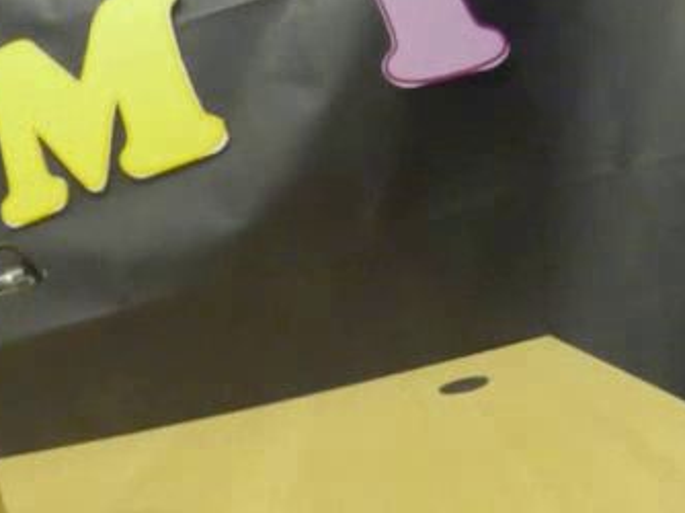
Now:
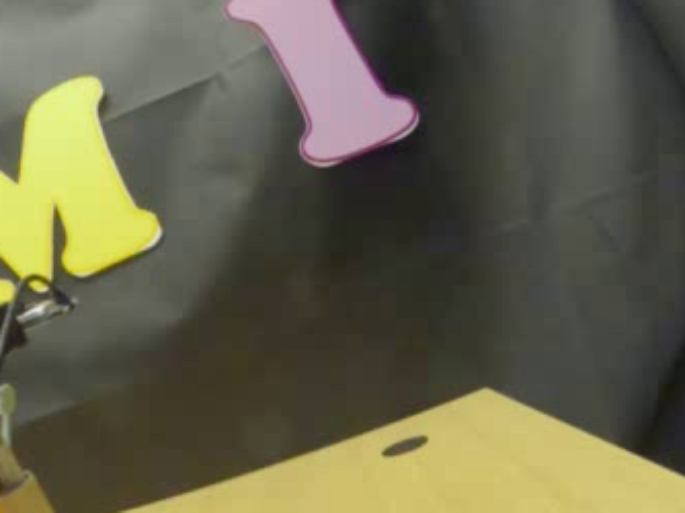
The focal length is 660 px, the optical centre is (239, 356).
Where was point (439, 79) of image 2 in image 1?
[532, 16]
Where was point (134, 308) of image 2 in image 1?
[190, 214]
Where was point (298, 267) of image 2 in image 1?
[368, 189]
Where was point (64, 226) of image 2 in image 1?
[125, 126]
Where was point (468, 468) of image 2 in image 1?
[533, 413]
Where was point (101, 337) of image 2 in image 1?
[152, 241]
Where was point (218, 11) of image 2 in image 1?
out of view
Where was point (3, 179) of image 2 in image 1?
[64, 76]
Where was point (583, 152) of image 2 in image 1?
[674, 106]
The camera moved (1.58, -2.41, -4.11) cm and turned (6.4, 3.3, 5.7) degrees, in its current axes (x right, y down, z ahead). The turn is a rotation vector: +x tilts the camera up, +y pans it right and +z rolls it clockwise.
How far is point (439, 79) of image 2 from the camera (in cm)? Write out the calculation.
Same point in image 1: (532, 16)
Lens distortion: too large to triangulate
Depth ~ 74.1 cm
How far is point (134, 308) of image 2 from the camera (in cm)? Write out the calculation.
Same point in image 1: (190, 214)
Lens distortion: too large to triangulate
Depth ~ 86.3 cm
